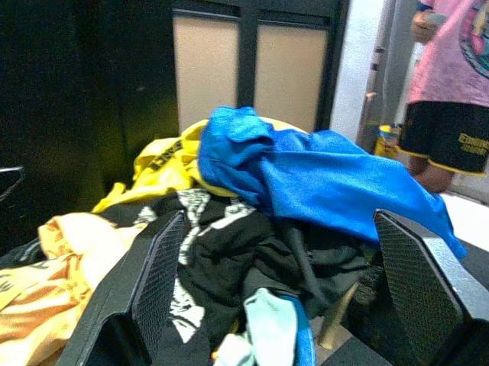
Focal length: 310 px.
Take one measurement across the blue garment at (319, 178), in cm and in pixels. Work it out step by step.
Real size ~ 27.6 cm
Opposite edges: (200, 144), (448, 215)
Apparent size = sqrt((448 - 200)**2 + (215 - 144)**2) = 258 px
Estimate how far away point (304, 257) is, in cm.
27.5
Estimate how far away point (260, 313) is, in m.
0.285
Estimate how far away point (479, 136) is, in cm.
93.7
